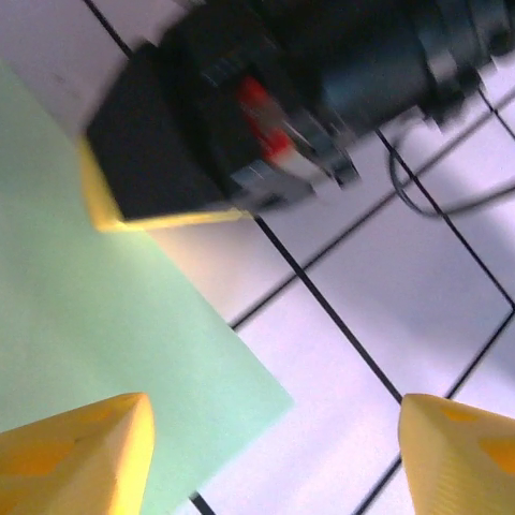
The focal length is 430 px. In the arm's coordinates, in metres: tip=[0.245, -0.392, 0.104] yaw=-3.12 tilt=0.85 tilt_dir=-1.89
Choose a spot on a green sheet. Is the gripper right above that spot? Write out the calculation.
Green sheet: at (57, 315)
Where the gripper would land: (193, 408)
Gap right in the picture ≈ -0.058 m
Gap up in the picture ≈ 0.035 m
Picture right, in the arm's axes = (cos(yaw), sin(yaw)) = (cos(-3.12), sin(-3.12)) = (-1.000, -0.022)
Picture up, in the arm's axes = (-sin(yaw), cos(yaw)) = (0.022, -1.000)
Move = gap right · picture right + gap up · picture up = -0.058 · (-1.000, -0.022) + 0.035 · (0.022, -1.000) = (0.059, -0.034) m
New position = tip + move = (0.245, -0.392) + (0.059, -0.034) = (0.304, -0.426) m
Length of the move = √(0.059² + (-0.034)²) = 0.068 m
Lined up (within 0.02 m)? 0.068 ≥ 0.02, so no
